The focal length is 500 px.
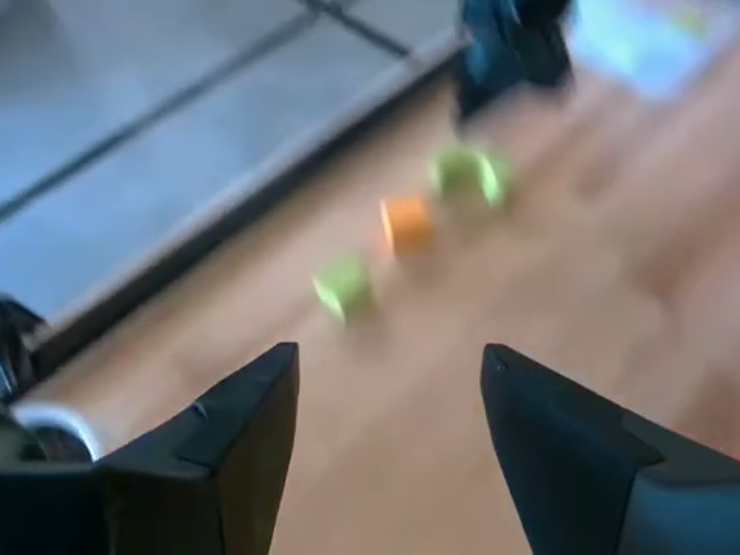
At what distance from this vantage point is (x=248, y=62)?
1.919m

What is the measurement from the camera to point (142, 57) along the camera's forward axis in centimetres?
198.8

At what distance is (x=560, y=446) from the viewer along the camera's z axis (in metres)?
0.076

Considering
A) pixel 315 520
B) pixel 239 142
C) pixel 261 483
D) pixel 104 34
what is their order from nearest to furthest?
pixel 261 483 → pixel 315 520 → pixel 239 142 → pixel 104 34

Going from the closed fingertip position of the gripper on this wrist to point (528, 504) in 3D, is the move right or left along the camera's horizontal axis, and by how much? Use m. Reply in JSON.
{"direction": "right", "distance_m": 0.021}

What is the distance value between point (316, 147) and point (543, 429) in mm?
394

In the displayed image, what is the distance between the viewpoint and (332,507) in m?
0.303

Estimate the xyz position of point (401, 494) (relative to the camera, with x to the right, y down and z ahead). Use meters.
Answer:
(0.019, 0.133, 0.305)

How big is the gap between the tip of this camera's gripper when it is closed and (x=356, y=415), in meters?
0.233

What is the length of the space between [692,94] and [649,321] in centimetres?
24.5

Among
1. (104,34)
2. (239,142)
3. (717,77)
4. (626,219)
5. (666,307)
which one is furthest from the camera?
(104,34)

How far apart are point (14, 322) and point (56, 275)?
1276 mm

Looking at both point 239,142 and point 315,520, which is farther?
point 239,142

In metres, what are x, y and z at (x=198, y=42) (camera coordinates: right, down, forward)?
(-0.703, -0.960, 2.012)

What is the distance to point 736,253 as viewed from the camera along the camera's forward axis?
0.375 metres

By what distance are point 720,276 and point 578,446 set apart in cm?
37.0

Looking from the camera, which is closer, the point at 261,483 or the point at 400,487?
the point at 261,483

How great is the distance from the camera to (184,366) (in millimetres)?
357

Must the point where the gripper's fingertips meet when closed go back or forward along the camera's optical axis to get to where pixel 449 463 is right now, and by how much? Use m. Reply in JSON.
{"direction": "forward", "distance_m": 0.202}

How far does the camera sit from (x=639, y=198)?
0.406m

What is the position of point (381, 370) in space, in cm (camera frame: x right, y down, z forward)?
(0.8, 6.4, 34.5)

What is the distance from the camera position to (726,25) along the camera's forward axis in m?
0.496

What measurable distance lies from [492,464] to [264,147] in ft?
5.012

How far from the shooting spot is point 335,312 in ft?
1.198

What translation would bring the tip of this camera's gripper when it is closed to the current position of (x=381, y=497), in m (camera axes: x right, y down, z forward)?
(0.001, 0.115, 0.195)

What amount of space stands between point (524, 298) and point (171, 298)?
269mm

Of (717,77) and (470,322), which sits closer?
(470,322)
